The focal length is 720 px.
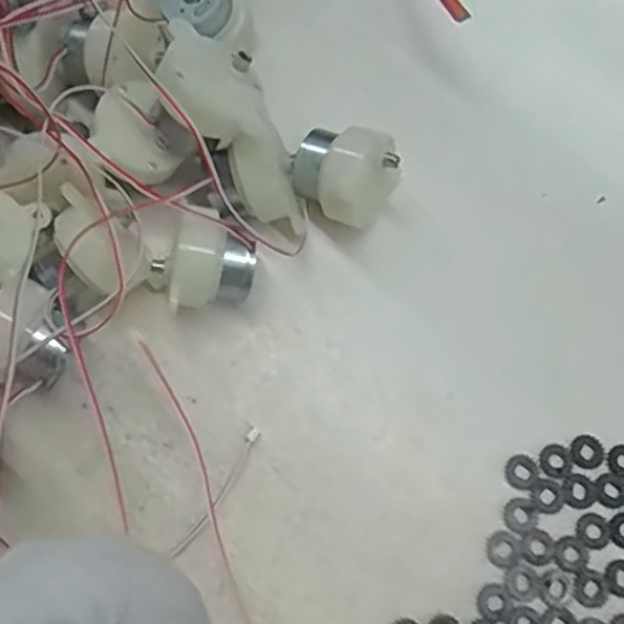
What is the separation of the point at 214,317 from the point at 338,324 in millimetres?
42

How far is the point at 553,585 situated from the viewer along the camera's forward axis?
0.216 meters

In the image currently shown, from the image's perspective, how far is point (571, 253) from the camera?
252 mm

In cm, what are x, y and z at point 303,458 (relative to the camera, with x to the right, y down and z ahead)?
(-0.3, 4.7, 22.8)

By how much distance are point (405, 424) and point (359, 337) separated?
32 millimetres

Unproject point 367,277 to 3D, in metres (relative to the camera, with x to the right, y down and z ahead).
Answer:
(0.019, -0.012, 0.248)

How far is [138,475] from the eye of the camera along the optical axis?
225mm

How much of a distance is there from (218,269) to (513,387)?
0.104 metres

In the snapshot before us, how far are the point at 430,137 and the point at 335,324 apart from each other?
8.1cm

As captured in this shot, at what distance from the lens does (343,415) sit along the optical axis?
232 millimetres

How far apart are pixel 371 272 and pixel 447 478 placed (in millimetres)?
73

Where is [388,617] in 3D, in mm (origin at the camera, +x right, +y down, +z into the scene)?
(23, 90, 213)

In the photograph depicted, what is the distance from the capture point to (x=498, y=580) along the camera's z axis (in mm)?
216

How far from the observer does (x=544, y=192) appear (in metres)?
0.259

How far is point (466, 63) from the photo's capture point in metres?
0.275

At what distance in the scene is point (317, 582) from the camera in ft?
0.711

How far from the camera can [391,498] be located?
0.225 meters

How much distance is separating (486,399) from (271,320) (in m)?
0.076

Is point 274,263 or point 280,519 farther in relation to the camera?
point 274,263
